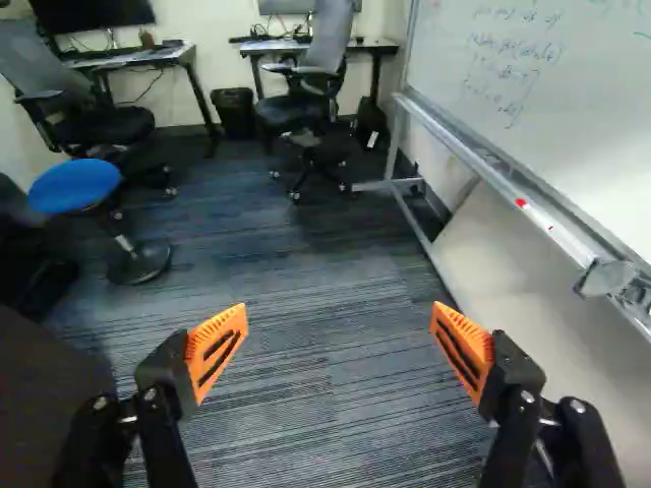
From the viewpoint of this photo, the whiteboard at [549, 90] is 57.6 cm away.
In the real scene, the whiteboard at [549, 90] and the blue stool at [76, 187] are separated by 157.1 cm, point to point.
Of the pair pixel [438, 275] and the blue stool at [76, 187], the one farther out is pixel [438, 275].
The distance from the camera to pixel [585, 423] is 8.9 cm.
Comparing how far pixel [139, 83] and pixel [112, 360] are from the camera, the farther is pixel [139, 83].
Depth-wise, of pixel [399, 337] and pixel [362, 241], the nearer is pixel [399, 337].
